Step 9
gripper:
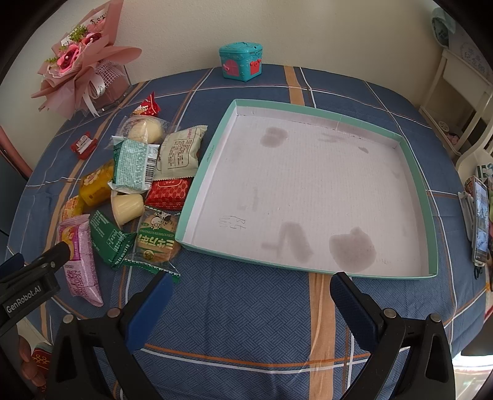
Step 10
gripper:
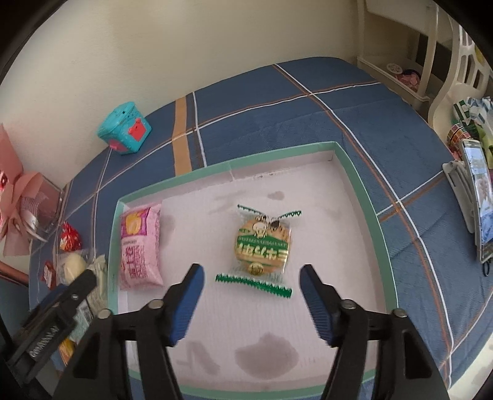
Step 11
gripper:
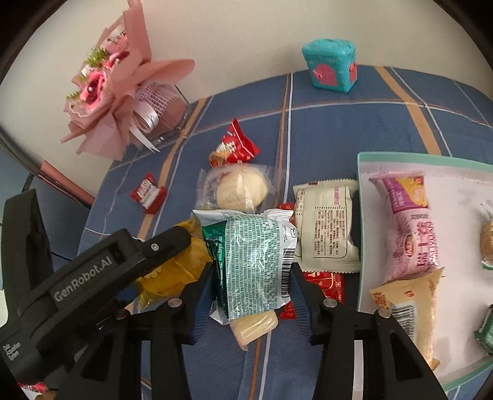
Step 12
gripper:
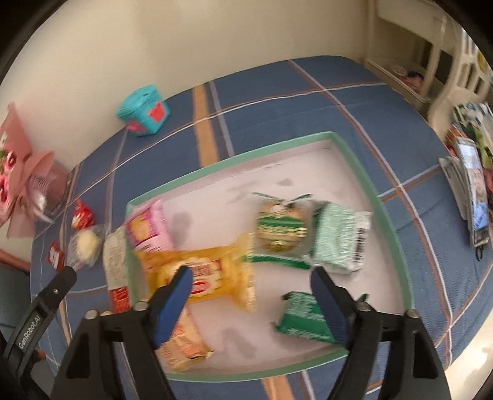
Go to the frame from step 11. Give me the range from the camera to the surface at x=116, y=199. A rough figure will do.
394 mm
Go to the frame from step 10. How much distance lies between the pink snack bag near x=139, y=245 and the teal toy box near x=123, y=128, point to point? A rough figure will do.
236 mm
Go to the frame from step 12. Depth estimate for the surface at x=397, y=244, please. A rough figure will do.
142 mm
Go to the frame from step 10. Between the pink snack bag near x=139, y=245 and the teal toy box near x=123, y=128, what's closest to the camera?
The pink snack bag
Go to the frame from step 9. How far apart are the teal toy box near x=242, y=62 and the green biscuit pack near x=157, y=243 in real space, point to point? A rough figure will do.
379 mm
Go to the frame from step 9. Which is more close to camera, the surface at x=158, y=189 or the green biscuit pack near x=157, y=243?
The green biscuit pack near x=157, y=243
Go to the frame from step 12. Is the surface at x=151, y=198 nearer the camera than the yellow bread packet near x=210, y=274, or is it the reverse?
The yellow bread packet near x=210, y=274
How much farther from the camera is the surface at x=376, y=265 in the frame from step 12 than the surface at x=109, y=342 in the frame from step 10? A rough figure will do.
120 mm
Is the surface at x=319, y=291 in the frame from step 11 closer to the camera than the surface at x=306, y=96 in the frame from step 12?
Yep
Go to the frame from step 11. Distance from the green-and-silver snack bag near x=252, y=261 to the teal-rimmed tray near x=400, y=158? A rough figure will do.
173 mm
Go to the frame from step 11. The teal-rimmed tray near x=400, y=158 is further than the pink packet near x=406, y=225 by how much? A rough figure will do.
33 mm
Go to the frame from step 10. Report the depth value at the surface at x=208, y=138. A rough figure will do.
260 mm
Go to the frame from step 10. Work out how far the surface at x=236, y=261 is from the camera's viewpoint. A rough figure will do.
181 mm
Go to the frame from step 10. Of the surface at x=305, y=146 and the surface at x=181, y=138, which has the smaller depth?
The surface at x=305, y=146
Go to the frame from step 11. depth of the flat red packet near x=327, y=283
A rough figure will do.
143 mm
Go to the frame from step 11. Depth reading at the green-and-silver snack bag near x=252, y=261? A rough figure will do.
98 mm
